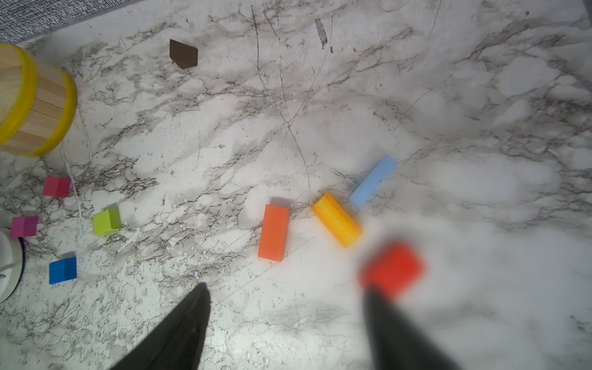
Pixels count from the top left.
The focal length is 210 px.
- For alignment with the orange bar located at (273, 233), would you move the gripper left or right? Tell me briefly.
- Left, no doubt.
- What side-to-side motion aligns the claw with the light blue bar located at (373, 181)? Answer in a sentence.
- My estimate is 94mm right.
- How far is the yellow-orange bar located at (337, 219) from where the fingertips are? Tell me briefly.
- Around 153mm to the yellow-orange bar located at (337, 219).
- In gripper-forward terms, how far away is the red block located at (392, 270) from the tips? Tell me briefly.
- Roughly 81mm ahead of the tips.
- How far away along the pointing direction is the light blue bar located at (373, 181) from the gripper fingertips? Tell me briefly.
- Around 133mm to go.
